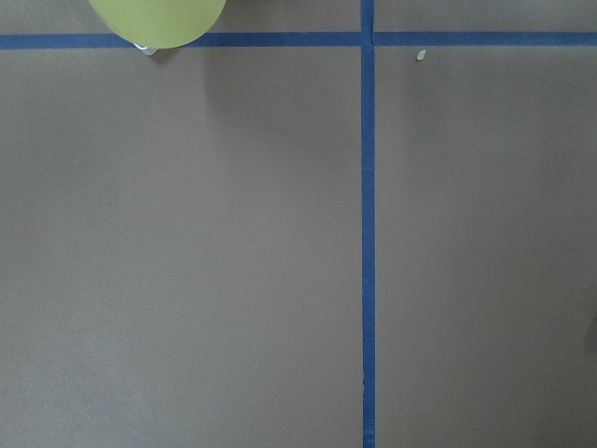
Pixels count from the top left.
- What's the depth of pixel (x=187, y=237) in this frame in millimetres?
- The distance between the camera and pixel (x=187, y=237) comes out to 322 mm.
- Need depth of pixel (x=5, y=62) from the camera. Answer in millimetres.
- Looking through the camera, pixel (x=5, y=62) is about 302 mm away.
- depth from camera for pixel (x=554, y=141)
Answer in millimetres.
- The estimated depth of pixel (x=554, y=141) from the camera is 327 mm.
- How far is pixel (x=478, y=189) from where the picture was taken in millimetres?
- The camera sees pixel (x=478, y=189) at a depth of 328 mm.
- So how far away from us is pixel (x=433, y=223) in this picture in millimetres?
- The z-distance from the camera to pixel (x=433, y=223) is 330 mm.
